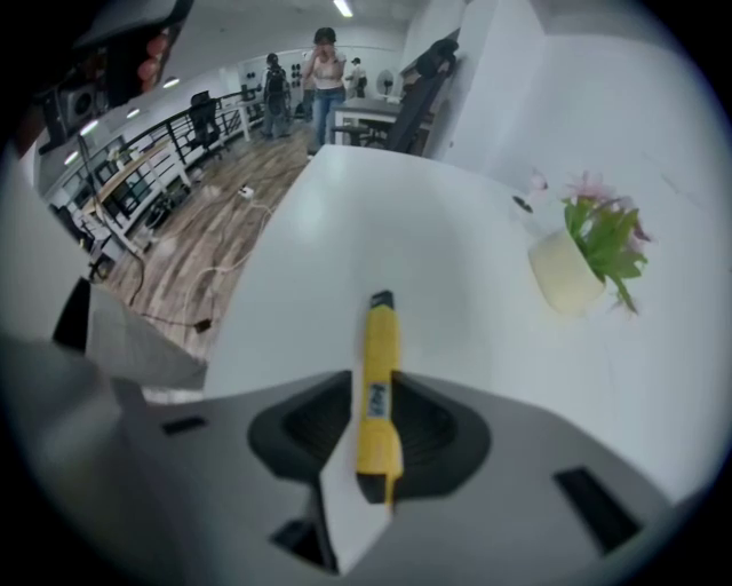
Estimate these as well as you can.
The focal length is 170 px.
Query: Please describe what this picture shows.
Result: A wide-angle view shows a gripper at a yellow tool over a white table with a potted flower, while several people stand in a room with a wooden floor in the background.
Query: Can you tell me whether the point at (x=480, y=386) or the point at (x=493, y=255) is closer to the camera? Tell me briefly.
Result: The point at (x=480, y=386).
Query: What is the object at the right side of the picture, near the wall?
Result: A potted plant with pink flowers
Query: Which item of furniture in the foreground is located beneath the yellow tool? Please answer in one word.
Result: Table
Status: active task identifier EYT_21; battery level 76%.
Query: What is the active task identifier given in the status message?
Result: The active task identifier is EYT_21.
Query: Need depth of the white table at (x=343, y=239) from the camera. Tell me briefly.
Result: 18.8 centimetres or so.
